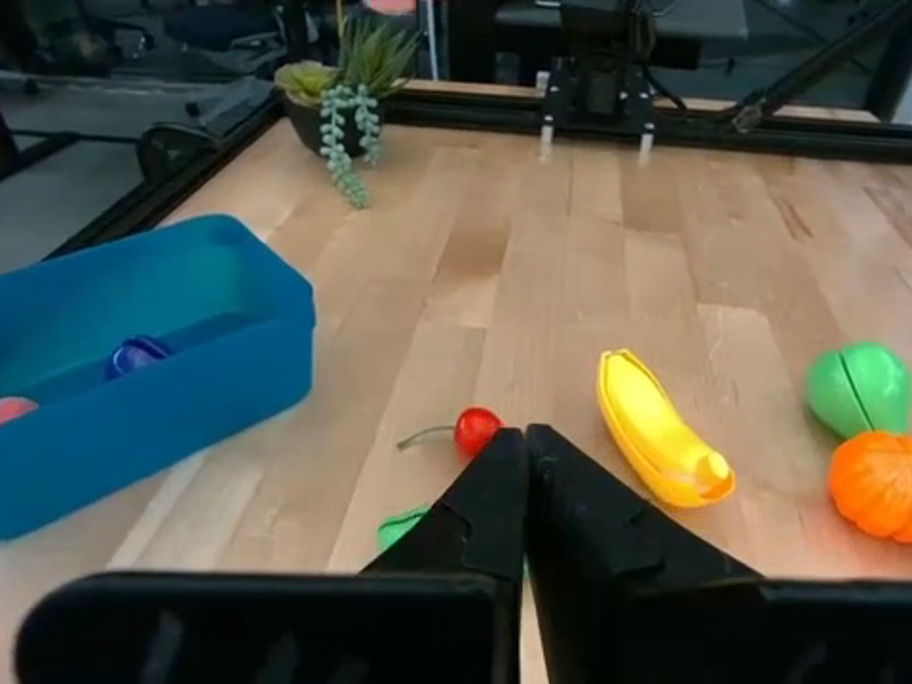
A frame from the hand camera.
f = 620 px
Query: Sideways distance, fingertips to the blue tub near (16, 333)? Round it. Reply in plain English.
Result: 0.26 metres left, roughly.
Query: How deep is the blue tub relative to the fingertips, in the gripper's pointing direction? Round it. Reply in plain English.
Result: 0.22 metres.
